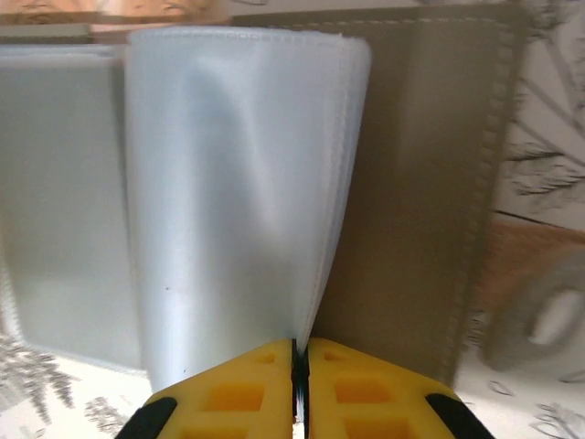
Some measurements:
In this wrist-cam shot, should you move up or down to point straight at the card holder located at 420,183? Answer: Up, in its own frame.
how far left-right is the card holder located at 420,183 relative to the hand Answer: 2.8 cm right, more or less.
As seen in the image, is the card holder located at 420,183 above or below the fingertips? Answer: The card holder located at 420,183 appears above the fingertips in the image.
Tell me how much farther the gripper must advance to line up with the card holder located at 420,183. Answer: About 0.8 cm along the axis.
